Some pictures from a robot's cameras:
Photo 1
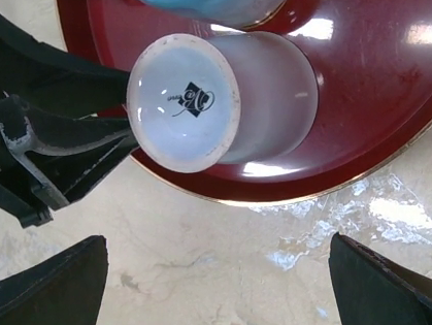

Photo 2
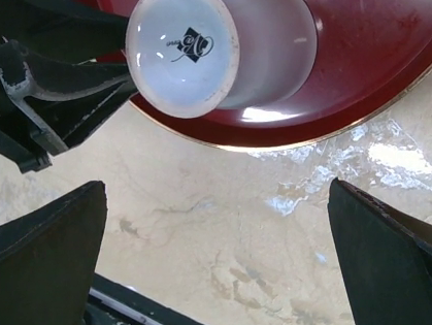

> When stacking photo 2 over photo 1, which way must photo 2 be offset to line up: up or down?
down
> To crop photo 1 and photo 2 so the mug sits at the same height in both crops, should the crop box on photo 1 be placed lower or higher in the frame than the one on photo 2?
lower
